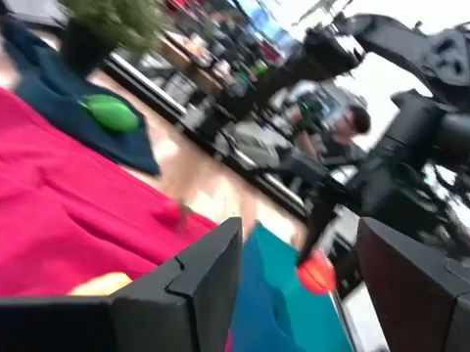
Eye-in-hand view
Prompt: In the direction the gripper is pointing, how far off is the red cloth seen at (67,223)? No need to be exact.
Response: ~147 millimeters

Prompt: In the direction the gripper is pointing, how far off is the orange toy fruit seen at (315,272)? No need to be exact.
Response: ~171 millimeters

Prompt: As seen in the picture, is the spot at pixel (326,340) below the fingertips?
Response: yep

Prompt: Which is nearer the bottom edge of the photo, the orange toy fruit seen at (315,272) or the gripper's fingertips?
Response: the orange toy fruit seen at (315,272)

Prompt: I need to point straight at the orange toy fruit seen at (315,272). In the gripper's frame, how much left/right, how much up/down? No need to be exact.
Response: right by 28 millimeters; down by 141 millimeters

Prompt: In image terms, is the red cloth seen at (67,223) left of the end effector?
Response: yep

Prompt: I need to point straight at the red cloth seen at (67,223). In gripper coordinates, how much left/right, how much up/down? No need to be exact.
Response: left by 193 millimeters; down by 74 millimeters

